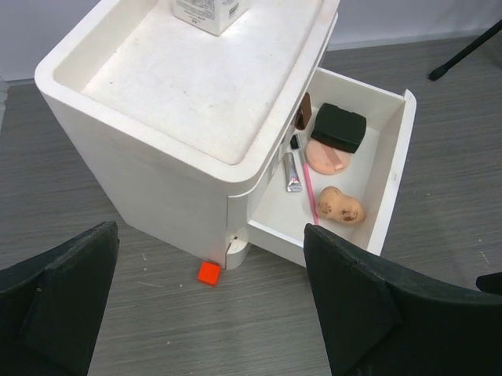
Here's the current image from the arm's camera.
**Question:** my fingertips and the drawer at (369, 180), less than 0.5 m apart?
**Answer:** yes

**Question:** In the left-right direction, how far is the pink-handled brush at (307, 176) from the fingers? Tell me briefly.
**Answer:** It comes to 0.121 m to the right.

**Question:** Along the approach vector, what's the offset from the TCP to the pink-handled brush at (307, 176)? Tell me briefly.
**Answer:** I'd say 0.213 m.

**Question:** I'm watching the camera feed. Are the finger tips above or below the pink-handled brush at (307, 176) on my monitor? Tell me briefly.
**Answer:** The finger tips appear below the pink-handled brush at (307, 176) in the picture.

